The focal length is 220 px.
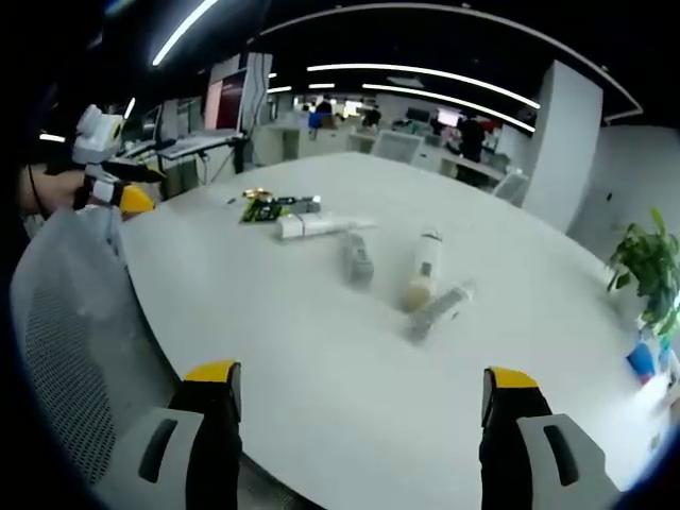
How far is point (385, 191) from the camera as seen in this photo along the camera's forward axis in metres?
0.606

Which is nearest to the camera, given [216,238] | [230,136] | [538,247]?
[216,238]

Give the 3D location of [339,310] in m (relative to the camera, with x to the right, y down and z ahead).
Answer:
(-0.015, 0.050, 0.244)

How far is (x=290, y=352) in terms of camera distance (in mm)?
194

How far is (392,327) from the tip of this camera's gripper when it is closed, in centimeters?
11.2

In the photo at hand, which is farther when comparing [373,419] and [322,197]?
[322,197]

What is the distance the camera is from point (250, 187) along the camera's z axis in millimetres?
533

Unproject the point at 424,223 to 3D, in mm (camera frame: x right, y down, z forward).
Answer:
(155, -90, 464)

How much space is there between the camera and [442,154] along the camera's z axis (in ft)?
7.179

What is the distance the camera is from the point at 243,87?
1.573 feet

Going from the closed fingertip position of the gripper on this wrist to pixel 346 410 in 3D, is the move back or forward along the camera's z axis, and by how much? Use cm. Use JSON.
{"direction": "forward", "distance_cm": 2.9}

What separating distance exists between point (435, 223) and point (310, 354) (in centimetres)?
39.9

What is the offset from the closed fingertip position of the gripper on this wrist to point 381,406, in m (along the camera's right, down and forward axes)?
(0.013, 0.064, 0.034)

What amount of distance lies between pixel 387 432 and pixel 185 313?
241mm

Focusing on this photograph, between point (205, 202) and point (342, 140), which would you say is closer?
point (205, 202)

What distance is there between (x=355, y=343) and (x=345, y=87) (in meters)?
5.881

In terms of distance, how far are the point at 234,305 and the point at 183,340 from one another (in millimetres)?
74

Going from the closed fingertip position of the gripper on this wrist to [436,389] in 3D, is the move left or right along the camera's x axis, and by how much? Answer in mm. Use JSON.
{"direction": "right", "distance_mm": 67}

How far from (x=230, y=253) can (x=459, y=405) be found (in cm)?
34.7

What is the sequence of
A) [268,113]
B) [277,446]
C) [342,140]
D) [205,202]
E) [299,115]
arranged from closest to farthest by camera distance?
[277,446], [205,202], [342,140], [299,115], [268,113]

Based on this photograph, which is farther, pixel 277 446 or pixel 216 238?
pixel 216 238

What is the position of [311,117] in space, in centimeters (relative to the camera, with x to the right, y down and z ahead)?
(-57.0, -206.5, 261.0)

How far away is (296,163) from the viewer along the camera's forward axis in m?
0.792

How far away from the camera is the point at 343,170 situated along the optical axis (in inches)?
29.68

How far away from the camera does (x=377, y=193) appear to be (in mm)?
580

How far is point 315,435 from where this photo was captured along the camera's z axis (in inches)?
5.32

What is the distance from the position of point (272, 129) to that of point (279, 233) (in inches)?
145.75
